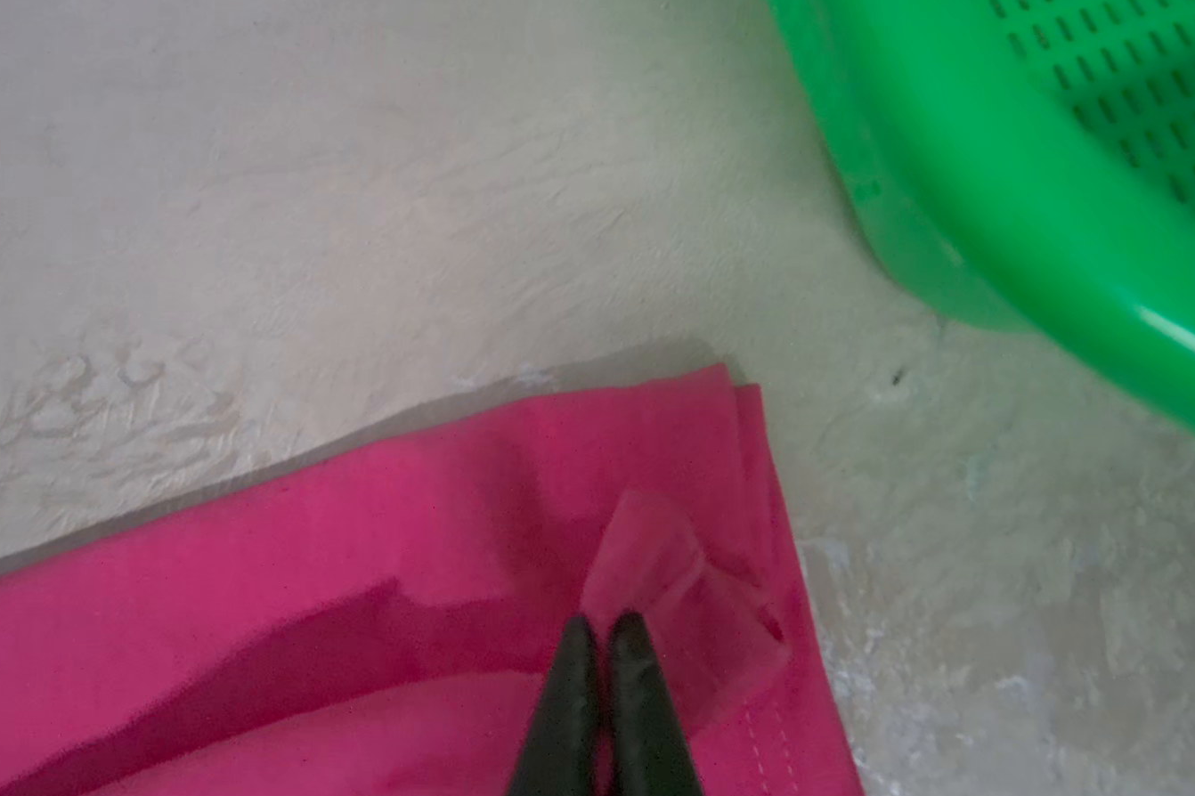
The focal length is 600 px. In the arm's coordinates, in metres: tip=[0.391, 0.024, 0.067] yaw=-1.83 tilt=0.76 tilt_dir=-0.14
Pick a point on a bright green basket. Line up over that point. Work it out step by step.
Bright green basket: pixel (1126, 26)
Where the gripper would land: (621, 618)
Gap right in the image ≈ 0.136 m
Gap up in the image ≈ 0.135 m
Image right, in the arm's axes = (cos(yaw), sin(yaw)) = (cos(-1.83), sin(-1.83)) = (-0.256, -0.967)
Image up, in the arm's axes = (-sin(yaw), cos(yaw)) = (0.967, -0.256)
Move = gap right · image right + gap up · image up = 0.136 · (-0.256, -0.967) + 0.135 · (0.967, -0.256) = (0.096, -0.166) m
New position = tip + move = (0.391, 0.024) + (0.096, -0.166) = (0.487, -0.142) m
Distance to move = √(0.096² + (-0.166)²) = 0.192 m
Lined up already (within 0.02 m)? 0.192 ≥ 0.02, so no
